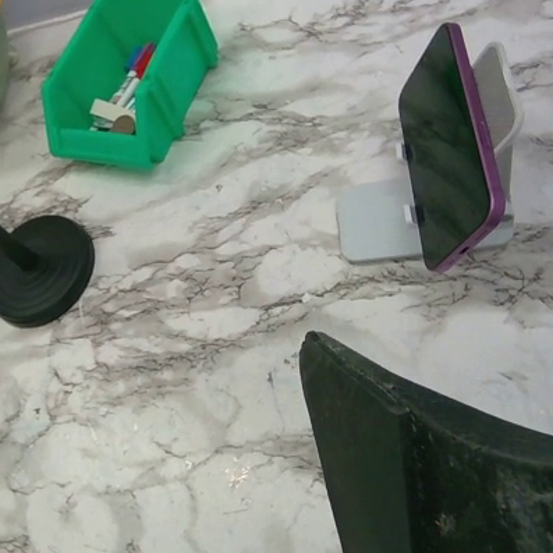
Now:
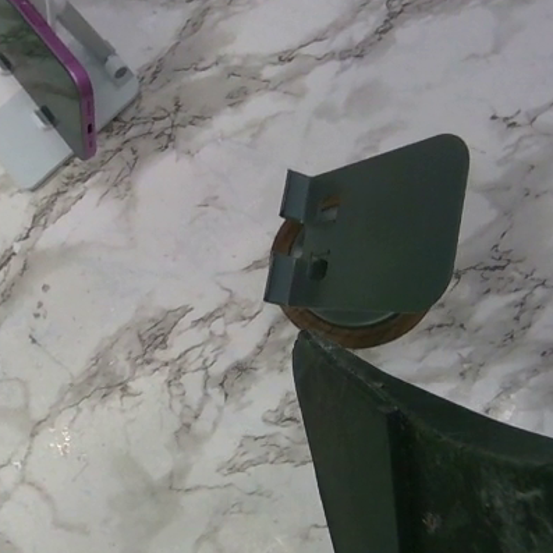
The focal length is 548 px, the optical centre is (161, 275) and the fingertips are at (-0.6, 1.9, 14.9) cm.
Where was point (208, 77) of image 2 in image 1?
out of view
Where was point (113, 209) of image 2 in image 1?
[413, 323]
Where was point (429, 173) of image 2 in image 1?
out of view
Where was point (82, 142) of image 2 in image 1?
[445, 257]
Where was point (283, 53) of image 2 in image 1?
out of view
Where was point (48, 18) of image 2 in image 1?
[497, 146]
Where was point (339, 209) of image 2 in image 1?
out of view
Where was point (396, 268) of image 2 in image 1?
out of view
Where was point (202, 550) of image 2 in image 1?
out of view
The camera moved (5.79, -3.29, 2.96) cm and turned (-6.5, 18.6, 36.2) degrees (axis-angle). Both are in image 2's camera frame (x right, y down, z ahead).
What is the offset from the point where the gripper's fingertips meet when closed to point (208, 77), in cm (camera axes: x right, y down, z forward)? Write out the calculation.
Match in image 1: out of view, so can't triangulate
Depth by eye ≈ 35.7 cm
Right of the camera = (x − centre x) × depth ÷ focal length = (208 − 161) × 35.7 ÷ 548 = 3.1 cm
Down from the camera = (y − centre y) × depth ÷ focal length = (77 − 275) × 35.7 ÷ 548 = -12.9 cm
From the fingertips = (right, down, depth) − fingertips = (3.1, -12.9, 35.7) − (-0.6, 1.9, 14.9) = (3.7, -14.8, 20.8) cm
Between the fingers? no
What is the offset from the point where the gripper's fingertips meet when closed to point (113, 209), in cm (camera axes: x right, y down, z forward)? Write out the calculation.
Match in image 1: (413, 323)
Lens distortion: small
With the camera's turn undone = (413, 323) rotated by (6.5, -18.6, -36.2) degrees = (195, 169)
Parallax in x = 195 − 113 = 82 px
Pixels from centre = 195 − 161 = 34 px
Depth = (focal length × move right − pixels from centre × move ahead) ÷ parallax = (548 × 5.79 − 34 × 2.96) ÷ 82 = (3172.92 − 100.64) ÷ 82 = 3072.28 ÷ 82 = 37.5 cm
Right of the camera = (x − centre x) × depth ÷ focal length = (113 − 161) × 37.5 ÷ 548 = -3.3 cm
Down from the camera = (y − centre y) × depth ÷ focal length = (209 − 275) × 37.5 ÷ 548 = -4.5 cm
From the fingertips = (right, down, depth) − fingertips = (-3.3, -4.5, 37.5) − (-0.6, 1.9, 14.9) = (-2.7, -6.4, 22.6) cm
Between the fingers? no
